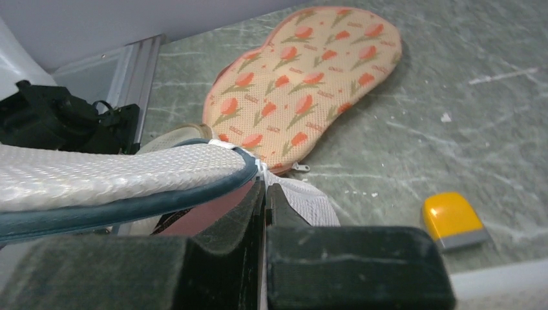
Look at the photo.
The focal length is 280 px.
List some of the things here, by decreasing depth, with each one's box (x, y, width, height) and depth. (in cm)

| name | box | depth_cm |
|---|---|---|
| orange tulip print insole | [203, 7, 198, 167] | 38.8 |
| yellow plastic object | [423, 192, 66, 58] | 26.5 |

